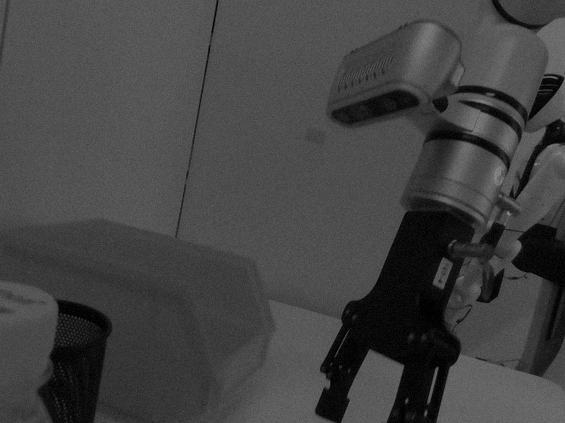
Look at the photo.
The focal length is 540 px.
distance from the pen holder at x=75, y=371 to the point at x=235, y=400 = 8.7 in
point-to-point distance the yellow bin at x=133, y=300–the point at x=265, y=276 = 18.2 in
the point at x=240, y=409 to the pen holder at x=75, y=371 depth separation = 7.0 in
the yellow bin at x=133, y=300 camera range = 16.1 in
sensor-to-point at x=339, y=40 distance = 31.8 in
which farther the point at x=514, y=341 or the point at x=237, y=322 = The point at x=514, y=341
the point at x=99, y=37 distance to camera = 24.0 in
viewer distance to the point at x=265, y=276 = 34.0 in
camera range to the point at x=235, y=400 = 19.3 in
